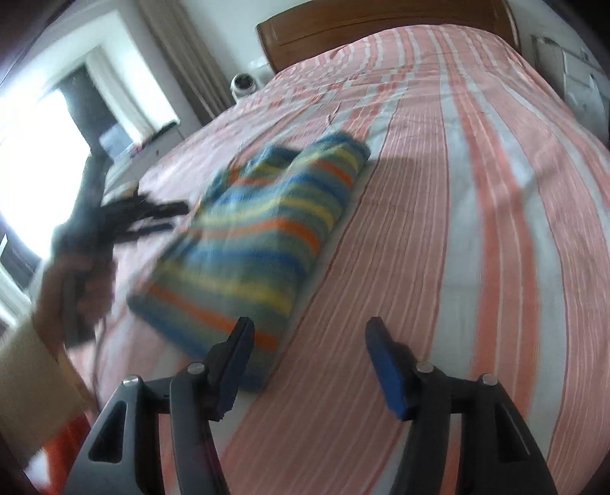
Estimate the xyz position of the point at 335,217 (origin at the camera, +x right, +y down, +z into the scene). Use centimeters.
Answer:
(2.3, -3.6, 19.6)

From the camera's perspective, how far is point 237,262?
0.623 ft

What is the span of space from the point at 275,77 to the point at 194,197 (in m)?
1.543

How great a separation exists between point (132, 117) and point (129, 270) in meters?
2.635

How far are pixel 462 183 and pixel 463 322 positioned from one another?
5.38 inches

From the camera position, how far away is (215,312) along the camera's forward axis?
0.172m

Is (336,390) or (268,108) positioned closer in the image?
(336,390)

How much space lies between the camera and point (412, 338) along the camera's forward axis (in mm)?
118

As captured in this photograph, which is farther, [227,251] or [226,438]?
[227,251]

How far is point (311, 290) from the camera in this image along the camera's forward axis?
16.2cm

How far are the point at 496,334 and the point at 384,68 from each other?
3.277ft

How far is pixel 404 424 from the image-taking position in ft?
0.298

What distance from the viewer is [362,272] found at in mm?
157

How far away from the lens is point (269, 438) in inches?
4.14

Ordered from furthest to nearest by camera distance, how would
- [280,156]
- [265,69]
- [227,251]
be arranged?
[265,69]
[280,156]
[227,251]

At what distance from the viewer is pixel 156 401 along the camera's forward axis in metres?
0.059

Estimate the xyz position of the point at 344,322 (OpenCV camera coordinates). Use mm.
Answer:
(22, 38, 139)

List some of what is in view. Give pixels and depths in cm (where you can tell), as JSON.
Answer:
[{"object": "striped sweater", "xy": [252, 244]}, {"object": "headboard", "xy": [381, 23]}, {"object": "bedspread", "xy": [476, 228], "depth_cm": 14.5}]
